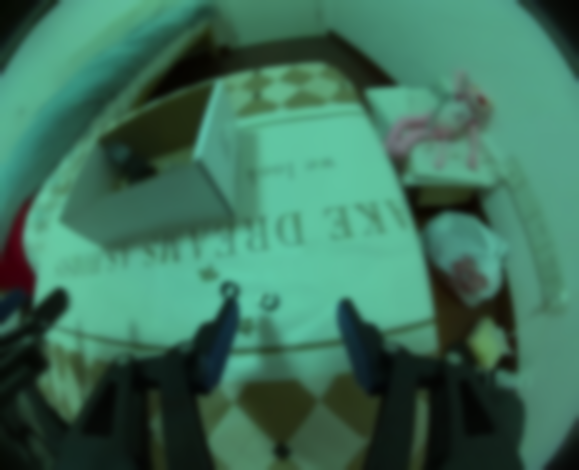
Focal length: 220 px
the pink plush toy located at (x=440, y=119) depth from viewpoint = 46.7 centimeters
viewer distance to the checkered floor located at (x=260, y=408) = 12.5 centimeters
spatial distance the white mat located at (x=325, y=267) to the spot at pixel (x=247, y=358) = 8.6 centimeters
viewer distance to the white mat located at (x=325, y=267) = 15.9 centimeters
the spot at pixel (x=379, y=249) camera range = 15.9 centimeters
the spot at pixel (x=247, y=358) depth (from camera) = 14.1 centimeters
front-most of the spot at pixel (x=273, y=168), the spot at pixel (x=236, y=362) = The spot at pixel (x=236, y=362)
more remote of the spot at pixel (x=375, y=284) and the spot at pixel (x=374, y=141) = The spot at pixel (x=374, y=141)
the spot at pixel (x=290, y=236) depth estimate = 17.1 centimeters
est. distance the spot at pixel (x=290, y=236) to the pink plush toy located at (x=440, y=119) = 65.1 centimeters
